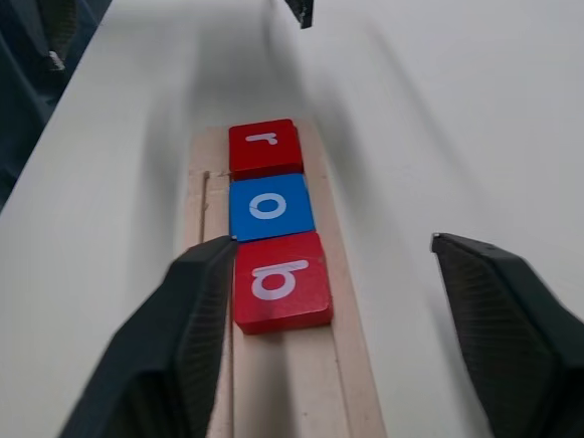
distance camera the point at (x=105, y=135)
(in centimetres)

21.6 cm.

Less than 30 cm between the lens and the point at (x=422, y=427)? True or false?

True.

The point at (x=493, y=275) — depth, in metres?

0.076 m.

